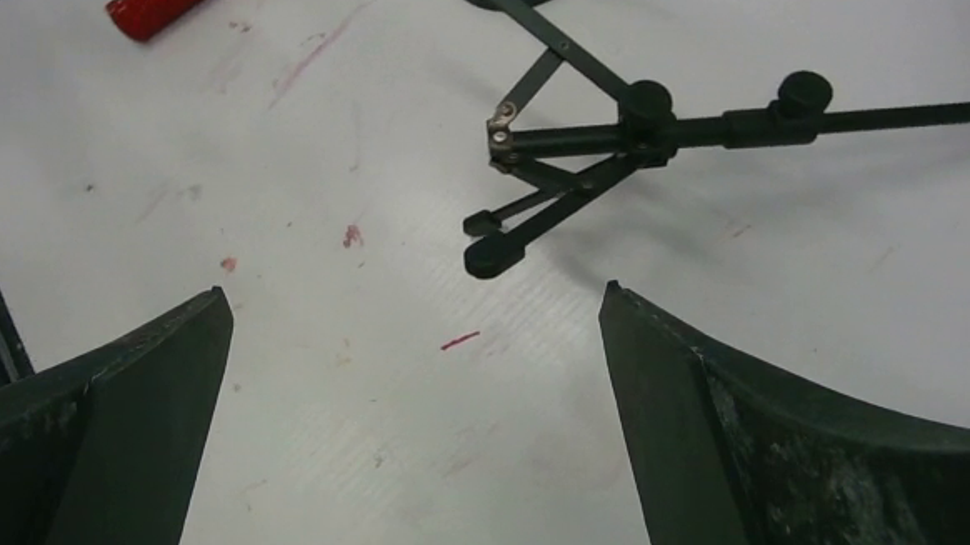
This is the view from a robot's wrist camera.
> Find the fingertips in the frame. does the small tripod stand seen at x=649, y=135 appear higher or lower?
higher
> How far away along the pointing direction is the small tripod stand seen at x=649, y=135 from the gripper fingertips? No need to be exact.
around 14 cm
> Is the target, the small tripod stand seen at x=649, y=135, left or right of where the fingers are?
right
